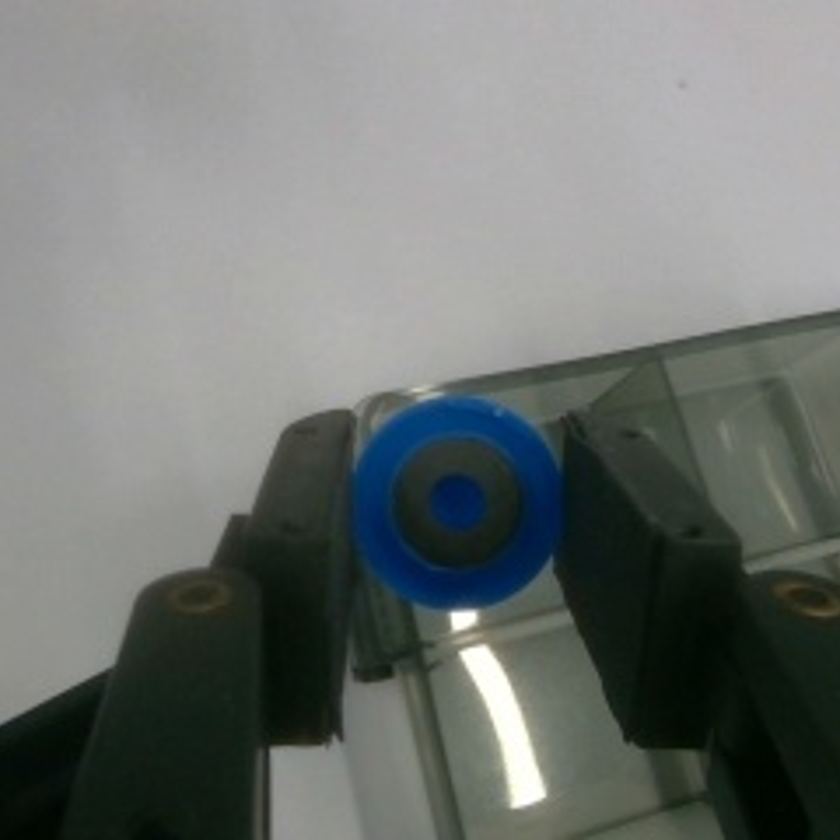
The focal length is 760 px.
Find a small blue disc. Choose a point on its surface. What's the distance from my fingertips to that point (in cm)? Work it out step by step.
Where the fingertips would meet: at (447, 464), depth ~ 11.2 cm
Small blue disc: at (453, 418), depth ~ 8.5 cm
Forward = object depth - fingertip depth = 8.5 - 11.2 = -2.7 cm
Right of the fingertips ~ -0.1 cm
Down from the fingertips ~ -0.7 cm
Straight-line distance = sqrt(forward**2 + right**2 + down**2) = sqrt((-2.7)**2 + (-0.1)**2 + (-0.7)**2) = 2.8 cm
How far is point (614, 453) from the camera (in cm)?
8.2
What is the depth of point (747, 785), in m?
0.064
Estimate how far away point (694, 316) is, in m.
0.213
